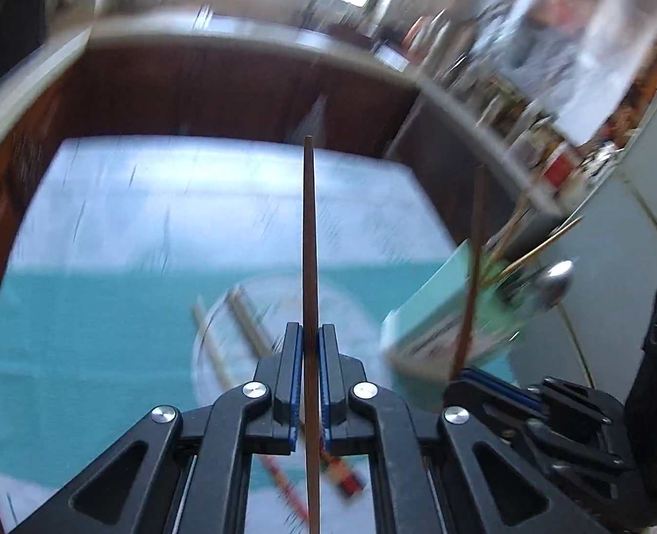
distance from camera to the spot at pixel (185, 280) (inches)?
11.5
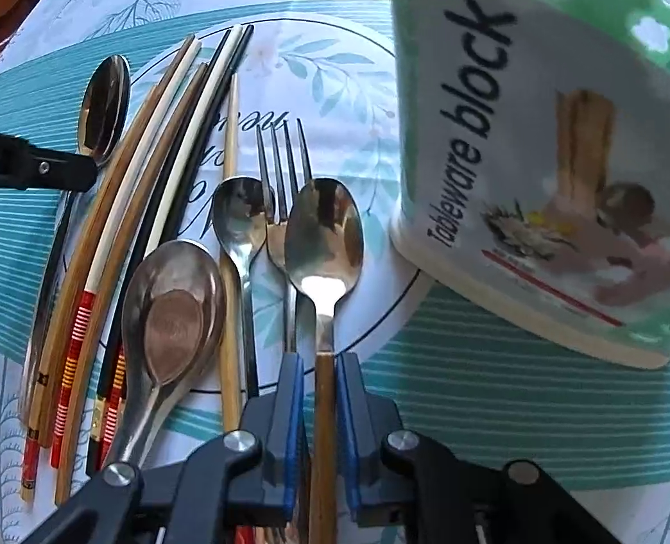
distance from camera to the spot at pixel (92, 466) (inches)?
5.1
